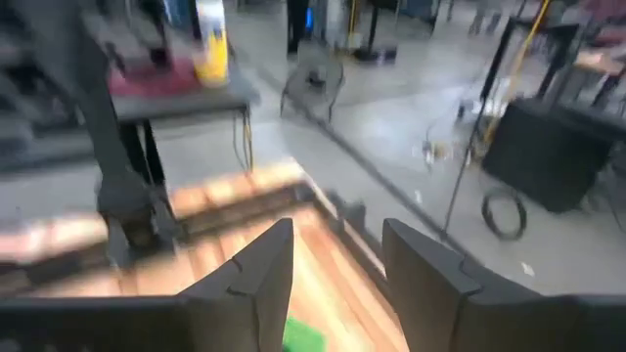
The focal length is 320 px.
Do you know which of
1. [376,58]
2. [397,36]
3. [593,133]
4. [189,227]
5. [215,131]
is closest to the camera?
[189,227]

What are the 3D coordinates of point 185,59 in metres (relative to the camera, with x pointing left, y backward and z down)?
(0.356, -0.895, -0.338)

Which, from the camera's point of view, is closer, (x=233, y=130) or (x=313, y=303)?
(x=313, y=303)

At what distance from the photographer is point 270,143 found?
102.46 inches

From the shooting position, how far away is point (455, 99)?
349.4cm

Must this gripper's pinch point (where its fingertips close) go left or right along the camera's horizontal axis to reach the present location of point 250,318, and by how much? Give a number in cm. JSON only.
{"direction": "left", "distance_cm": 2.1}

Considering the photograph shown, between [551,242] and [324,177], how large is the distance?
1.446 metres

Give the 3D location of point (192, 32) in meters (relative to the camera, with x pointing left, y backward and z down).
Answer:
(0.275, -0.731, -0.338)

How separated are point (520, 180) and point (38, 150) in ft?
8.122

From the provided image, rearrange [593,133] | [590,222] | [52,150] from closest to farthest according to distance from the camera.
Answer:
[52,150], [593,133], [590,222]

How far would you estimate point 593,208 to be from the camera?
211.3 cm

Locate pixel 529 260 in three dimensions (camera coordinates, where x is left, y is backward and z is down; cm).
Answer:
(-121.4, -173.1, 45.8)

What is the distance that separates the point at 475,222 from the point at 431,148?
0.858 metres

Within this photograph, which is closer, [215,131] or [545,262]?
[545,262]

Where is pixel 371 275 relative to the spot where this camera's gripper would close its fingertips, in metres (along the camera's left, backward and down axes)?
(-0.106, -0.496, 0.168)

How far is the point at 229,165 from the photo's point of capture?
226.7cm

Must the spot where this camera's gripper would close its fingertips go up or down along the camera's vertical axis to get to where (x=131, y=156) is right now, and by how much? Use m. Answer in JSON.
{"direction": "up", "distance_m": 0.074}

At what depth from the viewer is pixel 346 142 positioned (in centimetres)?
266.3

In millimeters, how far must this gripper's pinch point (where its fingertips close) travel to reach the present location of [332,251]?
559

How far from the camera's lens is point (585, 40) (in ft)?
7.317

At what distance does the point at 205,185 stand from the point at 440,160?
84.30 inches

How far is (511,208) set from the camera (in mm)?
2021

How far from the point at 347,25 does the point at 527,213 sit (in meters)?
3.896

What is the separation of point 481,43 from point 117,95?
230.52 inches

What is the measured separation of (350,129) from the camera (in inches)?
111.82

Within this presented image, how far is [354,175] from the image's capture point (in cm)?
231.5

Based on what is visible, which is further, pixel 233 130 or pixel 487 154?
pixel 233 130
